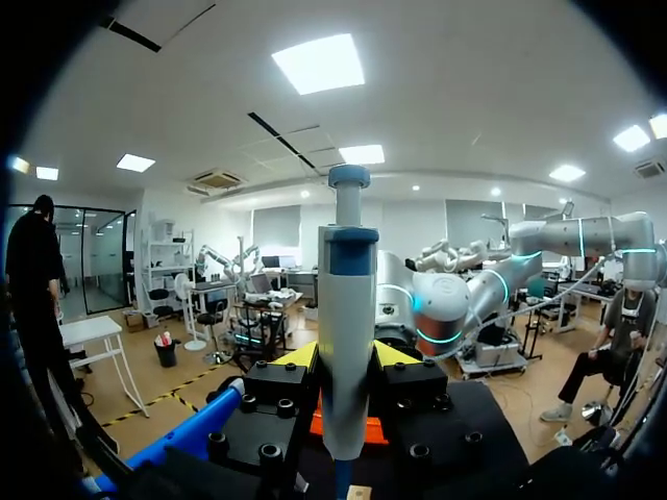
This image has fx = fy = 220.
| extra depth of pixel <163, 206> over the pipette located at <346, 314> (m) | 3.35 |
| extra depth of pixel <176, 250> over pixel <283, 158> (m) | 0.84 |
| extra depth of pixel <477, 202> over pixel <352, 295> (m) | 4.53 |
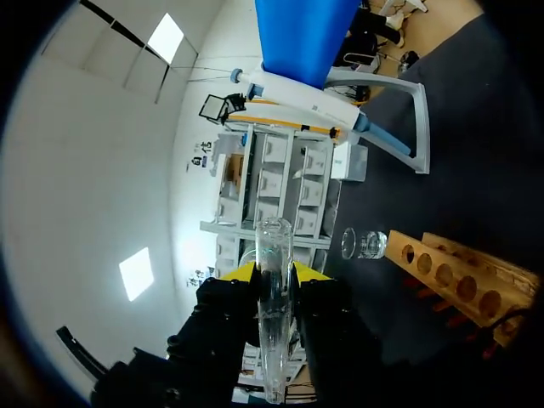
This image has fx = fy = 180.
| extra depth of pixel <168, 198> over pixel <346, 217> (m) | 1.86 |
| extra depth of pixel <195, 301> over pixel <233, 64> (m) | 0.57 |
